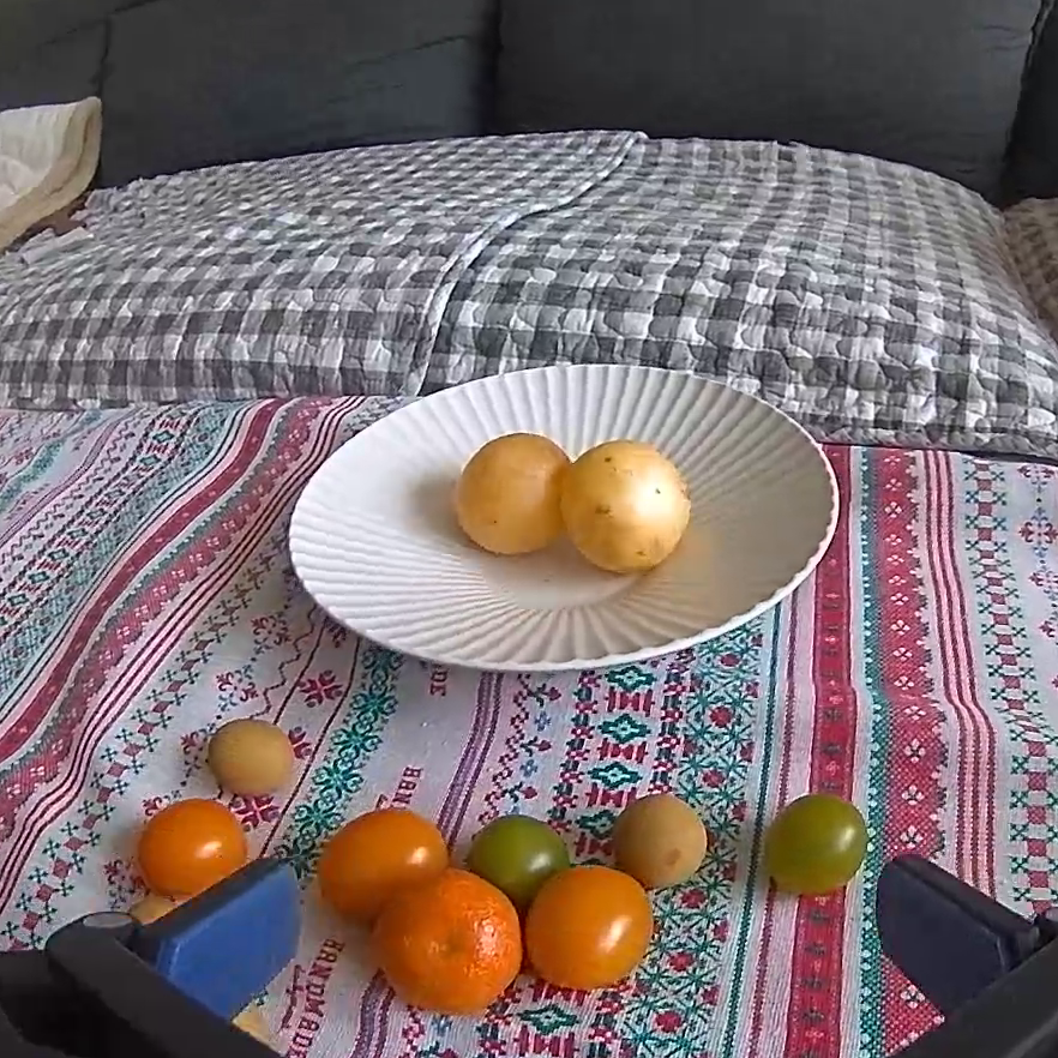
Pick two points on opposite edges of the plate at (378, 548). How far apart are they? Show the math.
True size: about 21.0 cm
Opposite edges: (291, 528), (836, 507)
Size in pixels = sqrt((836 - 291)^2 + (528 - 507)^2) = 545 px
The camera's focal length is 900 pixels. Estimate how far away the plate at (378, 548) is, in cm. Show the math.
Depth = focal length * true size / size in pixels = 900 * 21.0 / 545 = 34.7 cm
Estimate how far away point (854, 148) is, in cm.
74.4
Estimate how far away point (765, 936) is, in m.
0.239
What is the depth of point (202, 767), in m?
0.298
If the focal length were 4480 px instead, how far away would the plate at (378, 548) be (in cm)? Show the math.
Depth = focal length * true size / size in pixels = 4480 * 21.0 / 545 = 172.6 cm
